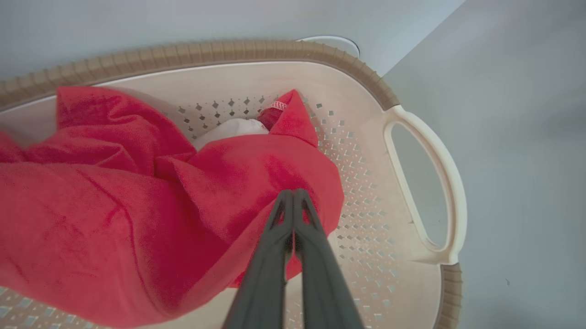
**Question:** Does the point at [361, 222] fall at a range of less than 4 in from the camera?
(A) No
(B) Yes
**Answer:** A

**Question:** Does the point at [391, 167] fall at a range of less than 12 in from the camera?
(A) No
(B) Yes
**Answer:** B

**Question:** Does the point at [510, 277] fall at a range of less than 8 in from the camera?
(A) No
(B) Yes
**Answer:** A

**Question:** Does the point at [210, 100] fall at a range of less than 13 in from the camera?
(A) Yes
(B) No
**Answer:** A

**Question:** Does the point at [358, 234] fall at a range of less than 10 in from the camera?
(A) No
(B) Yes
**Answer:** B

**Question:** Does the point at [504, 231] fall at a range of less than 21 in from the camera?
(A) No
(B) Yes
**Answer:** B

